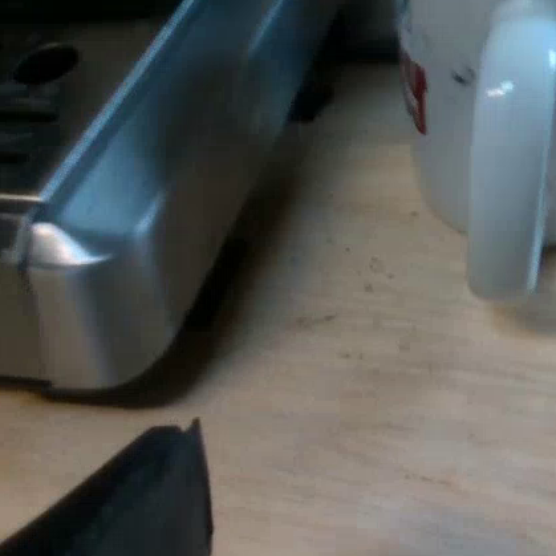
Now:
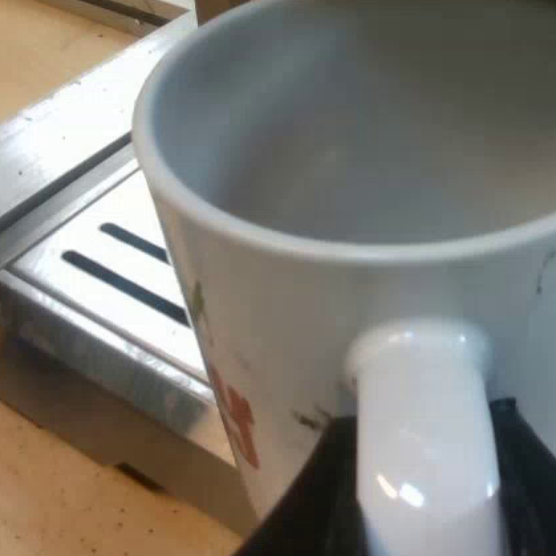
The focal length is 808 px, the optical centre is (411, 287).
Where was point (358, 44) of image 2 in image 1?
out of view
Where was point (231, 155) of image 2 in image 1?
out of view
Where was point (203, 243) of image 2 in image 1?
out of view
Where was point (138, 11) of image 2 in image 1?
out of view
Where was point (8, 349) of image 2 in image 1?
out of view
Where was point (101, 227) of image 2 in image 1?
out of view
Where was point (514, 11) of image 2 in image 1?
out of view
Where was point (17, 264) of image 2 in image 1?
out of view
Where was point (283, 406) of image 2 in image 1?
moved
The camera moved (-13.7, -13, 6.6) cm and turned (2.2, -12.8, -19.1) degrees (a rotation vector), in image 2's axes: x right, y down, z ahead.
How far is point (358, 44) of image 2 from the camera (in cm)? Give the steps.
In image 1: out of view, so can't triangulate
Depth ≈ 15.9 cm
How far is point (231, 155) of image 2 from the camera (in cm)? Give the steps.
In image 1: out of view, so can't triangulate
Depth ≈ 15.2 cm
